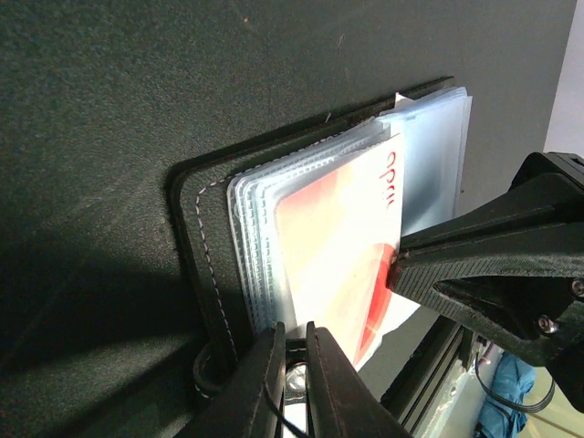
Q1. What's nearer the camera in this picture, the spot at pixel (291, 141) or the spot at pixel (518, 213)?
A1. the spot at pixel (291, 141)

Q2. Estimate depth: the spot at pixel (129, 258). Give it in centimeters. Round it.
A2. 7 cm

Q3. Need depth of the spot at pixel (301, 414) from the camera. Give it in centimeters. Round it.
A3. 12 cm

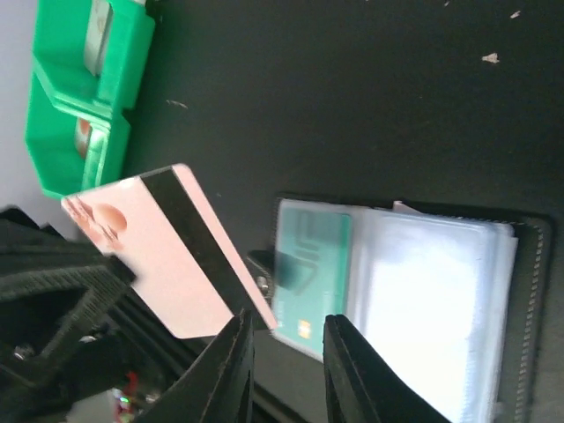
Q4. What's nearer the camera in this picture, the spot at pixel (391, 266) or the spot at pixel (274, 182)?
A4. the spot at pixel (391, 266)

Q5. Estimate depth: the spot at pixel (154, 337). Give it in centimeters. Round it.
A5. 38 cm

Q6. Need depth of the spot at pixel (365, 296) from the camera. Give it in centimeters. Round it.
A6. 19 cm

